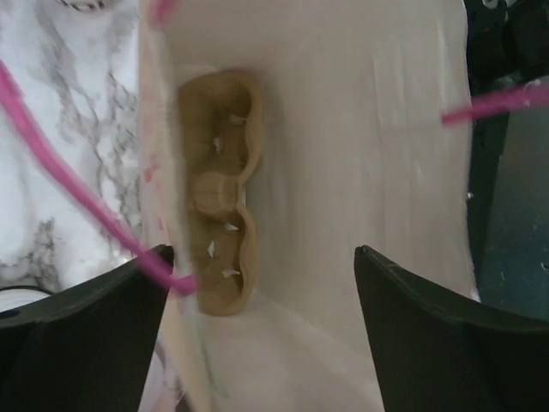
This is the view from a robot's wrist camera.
As seen in the photo, which lies farther from the camera: the spot at pixel (196,222) or the spot at pixel (522,160)? -> spot at pixel (522,160)
From the spot at pixel (488,37), how far is the spot at pixel (196,222)? Give it in cm. Just the number. -> 41.7
depth of the spot at pixel (483,178)
Give it in cm. Just the number. -> 47.6
How far back from the lens is the spot at pixel (511,86)? Give it in cm. Just the number. -> 46.9
What's the depth of the spot at pixel (61,363) in this frame? Give it in cm. Just the number. -> 7.2
Estimate depth: the spot at pixel (488,37). Give it in cm. Just the number. -> 41.1
